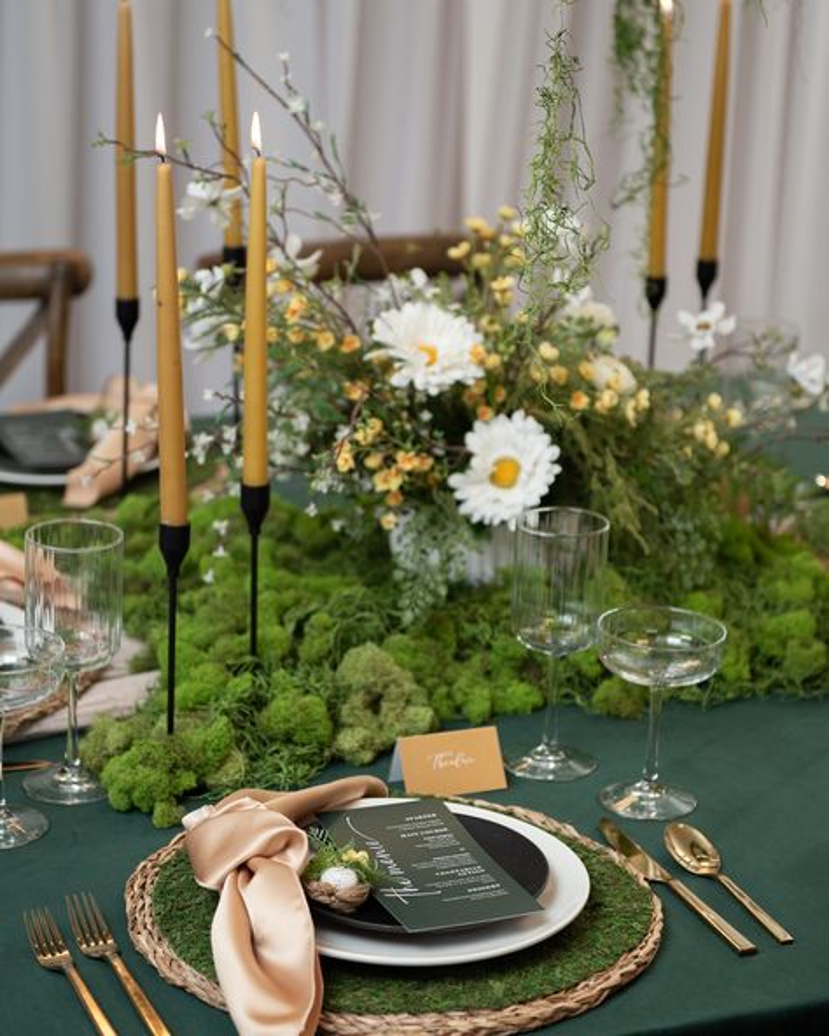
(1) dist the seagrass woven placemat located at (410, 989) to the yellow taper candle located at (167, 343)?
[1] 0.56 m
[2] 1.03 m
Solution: [1]
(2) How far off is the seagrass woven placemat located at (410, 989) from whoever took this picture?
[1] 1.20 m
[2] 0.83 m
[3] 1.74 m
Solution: [3]
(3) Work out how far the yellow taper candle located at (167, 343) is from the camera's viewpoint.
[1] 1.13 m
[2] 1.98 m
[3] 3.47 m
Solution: [2]
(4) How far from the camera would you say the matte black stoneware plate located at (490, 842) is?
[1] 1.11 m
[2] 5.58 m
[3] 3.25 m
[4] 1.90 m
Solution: [4]
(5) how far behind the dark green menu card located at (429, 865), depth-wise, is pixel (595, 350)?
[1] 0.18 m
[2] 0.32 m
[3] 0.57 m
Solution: [3]
